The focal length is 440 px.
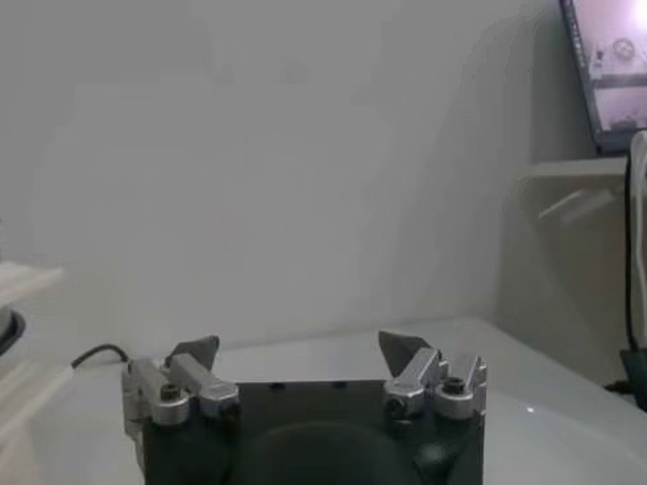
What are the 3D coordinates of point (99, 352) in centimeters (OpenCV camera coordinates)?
(-30.4, 14.9, 56.2)

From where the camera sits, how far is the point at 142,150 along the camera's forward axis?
55.1cm

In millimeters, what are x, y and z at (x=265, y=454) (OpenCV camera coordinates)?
(-17, 61, 124)

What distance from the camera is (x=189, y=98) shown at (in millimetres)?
558

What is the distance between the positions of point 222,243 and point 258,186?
9.3 cm

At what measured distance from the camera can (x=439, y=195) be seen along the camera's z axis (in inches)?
26.68

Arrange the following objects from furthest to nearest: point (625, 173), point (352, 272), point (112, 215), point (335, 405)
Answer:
point (352, 272)
point (112, 215)
point (625, 173)
point (335, 405)

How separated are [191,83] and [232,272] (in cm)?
25.6

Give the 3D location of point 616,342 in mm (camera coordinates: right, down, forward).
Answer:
(505, 173, 786)

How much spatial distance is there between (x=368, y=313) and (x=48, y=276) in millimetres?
488

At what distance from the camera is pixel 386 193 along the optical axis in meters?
0.653

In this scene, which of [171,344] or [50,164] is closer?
[50,164]

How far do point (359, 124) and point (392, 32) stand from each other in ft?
0.443

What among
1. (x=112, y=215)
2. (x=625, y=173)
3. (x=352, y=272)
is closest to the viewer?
(x=625, y=173)

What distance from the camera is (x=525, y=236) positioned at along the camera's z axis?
72.4cm

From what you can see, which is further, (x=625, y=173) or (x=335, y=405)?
(x=625, y=173)

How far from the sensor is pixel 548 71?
700 millimetres

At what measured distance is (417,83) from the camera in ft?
2.110

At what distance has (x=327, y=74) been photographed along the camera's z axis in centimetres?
60.5

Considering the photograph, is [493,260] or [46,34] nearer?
[46,34]

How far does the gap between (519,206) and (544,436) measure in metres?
0.427

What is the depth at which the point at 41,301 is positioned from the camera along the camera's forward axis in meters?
0.540

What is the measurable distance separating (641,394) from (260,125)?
533 millimetres
